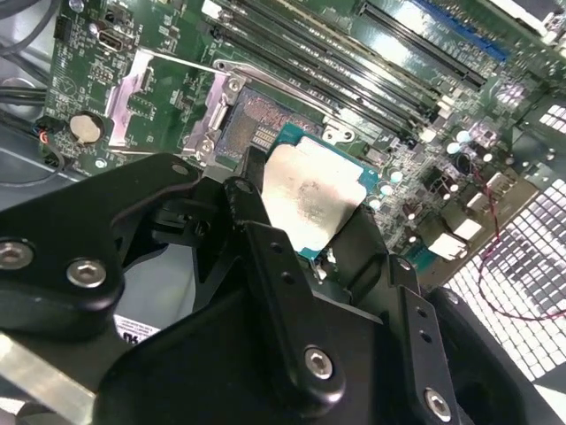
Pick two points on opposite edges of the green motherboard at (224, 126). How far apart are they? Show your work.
Real size ≈ 30.3 cm
Endpoints: (67, 126), (513, 126)
Size in pixels = 513 − 67 = 446 px
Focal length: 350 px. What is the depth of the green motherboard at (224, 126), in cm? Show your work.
Distance from the camera = focal length × real size ÷ size in pixels = 350 × 30.3 ÷ 446 = 23.8 cm
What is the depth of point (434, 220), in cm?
26.4
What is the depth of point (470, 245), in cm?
25.4
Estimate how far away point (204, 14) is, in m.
0.19
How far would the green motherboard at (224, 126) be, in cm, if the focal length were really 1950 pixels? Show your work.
Distance from the camera = focal length × real size ÷ size in pixels = 1950 × 30.3 ÷ 446 = 132.5 cm
